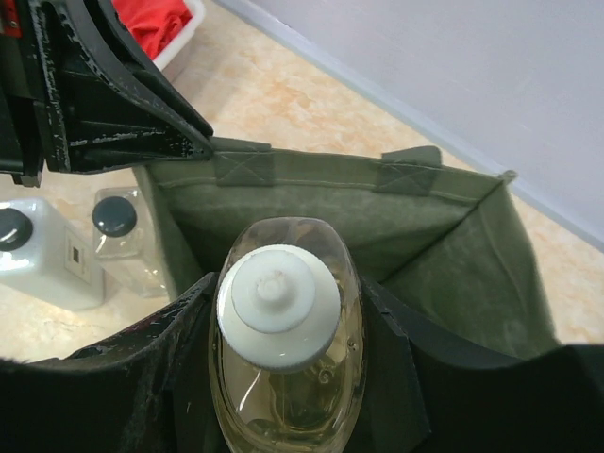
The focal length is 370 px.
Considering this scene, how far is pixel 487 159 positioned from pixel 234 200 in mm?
541

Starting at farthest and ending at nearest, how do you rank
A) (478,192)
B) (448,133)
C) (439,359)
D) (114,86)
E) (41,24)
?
1. (448,133)
2. (478,192)
3. (114,86)
4. (41,24)
5. (439,359)

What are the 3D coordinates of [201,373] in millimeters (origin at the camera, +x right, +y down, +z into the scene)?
(-30, 43, 110)

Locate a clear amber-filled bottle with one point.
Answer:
(281, 311)

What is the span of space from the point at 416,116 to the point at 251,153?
50.9 centimetres

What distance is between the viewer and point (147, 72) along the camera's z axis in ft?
0.616

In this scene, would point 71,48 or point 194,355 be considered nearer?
point 194,355

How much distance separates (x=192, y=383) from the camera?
3.96 inches

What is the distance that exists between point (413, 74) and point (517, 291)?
0.472 meters

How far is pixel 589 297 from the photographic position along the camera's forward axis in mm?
560

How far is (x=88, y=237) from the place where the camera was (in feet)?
1.593

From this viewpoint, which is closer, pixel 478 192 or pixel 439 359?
pixel 439 359

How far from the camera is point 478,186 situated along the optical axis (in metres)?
0.256

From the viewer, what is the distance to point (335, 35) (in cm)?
64.0

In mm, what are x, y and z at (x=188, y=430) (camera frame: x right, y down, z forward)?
(-30, 53, 96)

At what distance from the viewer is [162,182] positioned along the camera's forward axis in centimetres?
23.3

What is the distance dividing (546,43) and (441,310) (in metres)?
0.380

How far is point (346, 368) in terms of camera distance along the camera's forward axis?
0.363ft
